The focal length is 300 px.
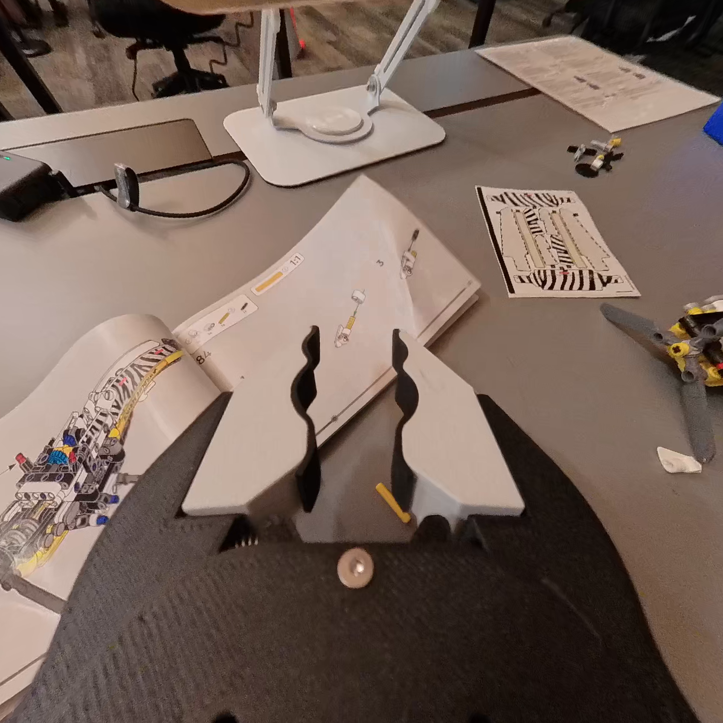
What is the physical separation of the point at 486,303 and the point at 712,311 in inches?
5.11

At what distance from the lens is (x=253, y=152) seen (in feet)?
1.06

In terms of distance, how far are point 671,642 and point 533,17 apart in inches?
183.23

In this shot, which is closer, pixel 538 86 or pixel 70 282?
pixel 70 282

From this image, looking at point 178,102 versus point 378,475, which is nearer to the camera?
point 378,475

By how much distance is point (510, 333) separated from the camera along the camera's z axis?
223 mm

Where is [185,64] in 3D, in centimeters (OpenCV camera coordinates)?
(-85.0, -143.4, 146.7)

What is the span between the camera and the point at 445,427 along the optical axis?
0.269 feet

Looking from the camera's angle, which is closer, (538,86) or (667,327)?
(667,327)

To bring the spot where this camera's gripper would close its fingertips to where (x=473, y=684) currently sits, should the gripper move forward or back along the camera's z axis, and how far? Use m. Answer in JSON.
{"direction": "back", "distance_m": 0.114}

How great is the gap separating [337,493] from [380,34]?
3728mm

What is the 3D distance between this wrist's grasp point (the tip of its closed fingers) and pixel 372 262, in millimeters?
110

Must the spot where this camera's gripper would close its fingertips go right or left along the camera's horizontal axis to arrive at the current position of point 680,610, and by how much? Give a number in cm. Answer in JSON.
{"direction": "right", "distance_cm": 15.3}

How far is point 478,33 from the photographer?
1812mm

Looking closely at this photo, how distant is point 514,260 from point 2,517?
0.36m

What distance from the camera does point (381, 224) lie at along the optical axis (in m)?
0.25

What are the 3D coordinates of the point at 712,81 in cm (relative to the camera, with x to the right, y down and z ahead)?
(264.2, -210.3, 228.2)

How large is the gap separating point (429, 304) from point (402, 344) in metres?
0.12

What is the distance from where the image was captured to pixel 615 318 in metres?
0.22

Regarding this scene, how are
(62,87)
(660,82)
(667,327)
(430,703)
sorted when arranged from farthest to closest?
(62,87)
(660,82)
(667,327)
(430,703)

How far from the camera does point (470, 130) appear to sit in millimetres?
369

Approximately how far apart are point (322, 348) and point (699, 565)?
0.764 feet

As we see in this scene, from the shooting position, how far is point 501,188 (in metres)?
0.31

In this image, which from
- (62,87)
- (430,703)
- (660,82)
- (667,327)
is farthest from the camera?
(62,87)

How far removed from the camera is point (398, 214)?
0.817 feet

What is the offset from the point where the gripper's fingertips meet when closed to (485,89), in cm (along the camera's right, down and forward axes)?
(17.6, -37.2, 27.8)

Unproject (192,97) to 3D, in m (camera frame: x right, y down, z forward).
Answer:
(-0.215, -0.336, 0.386)
